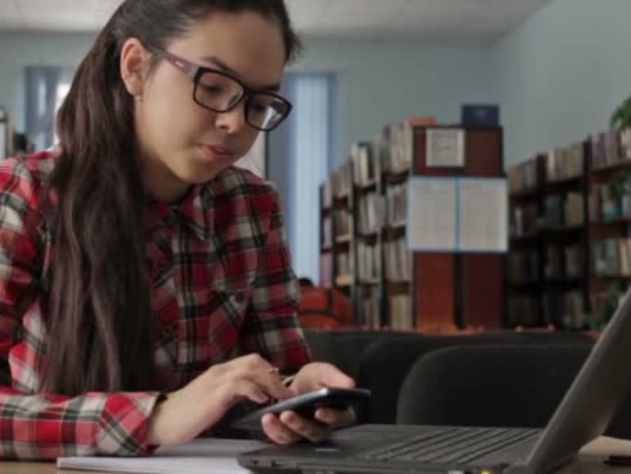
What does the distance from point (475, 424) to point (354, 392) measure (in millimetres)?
543

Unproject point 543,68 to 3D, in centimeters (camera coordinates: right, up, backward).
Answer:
(215, 159, -1170)

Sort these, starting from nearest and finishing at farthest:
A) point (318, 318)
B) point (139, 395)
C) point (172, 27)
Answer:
point (139, 395), point (172, 27), point (318, 318)

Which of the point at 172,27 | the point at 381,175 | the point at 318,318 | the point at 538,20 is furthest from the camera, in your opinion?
the point at 538,20

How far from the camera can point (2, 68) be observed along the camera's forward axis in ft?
42.4

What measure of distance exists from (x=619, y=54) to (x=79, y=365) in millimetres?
9106

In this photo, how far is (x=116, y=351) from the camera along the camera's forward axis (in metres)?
1.28

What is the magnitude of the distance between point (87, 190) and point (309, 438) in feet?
1.38

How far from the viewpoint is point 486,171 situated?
7574mm

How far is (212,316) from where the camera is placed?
1489 mm

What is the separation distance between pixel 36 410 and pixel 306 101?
12.3m

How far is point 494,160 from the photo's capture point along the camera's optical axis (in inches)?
299

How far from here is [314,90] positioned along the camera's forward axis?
13.4 m

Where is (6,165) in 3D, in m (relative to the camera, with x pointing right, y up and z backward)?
(-0.34, 0.08, -1.36)

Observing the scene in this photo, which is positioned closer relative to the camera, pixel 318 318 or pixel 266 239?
pixel 266 239

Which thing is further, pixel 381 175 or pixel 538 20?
pixel 538 20

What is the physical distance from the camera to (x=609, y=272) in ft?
30.0

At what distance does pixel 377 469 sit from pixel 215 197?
0.73 m

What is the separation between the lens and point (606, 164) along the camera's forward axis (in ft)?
30.0

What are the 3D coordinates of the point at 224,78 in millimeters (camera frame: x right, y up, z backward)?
(-93, 162, -1258)

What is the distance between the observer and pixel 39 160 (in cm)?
138

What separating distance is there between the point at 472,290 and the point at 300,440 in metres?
6.83

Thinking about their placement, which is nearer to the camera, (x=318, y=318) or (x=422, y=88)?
(x=318, y=318)
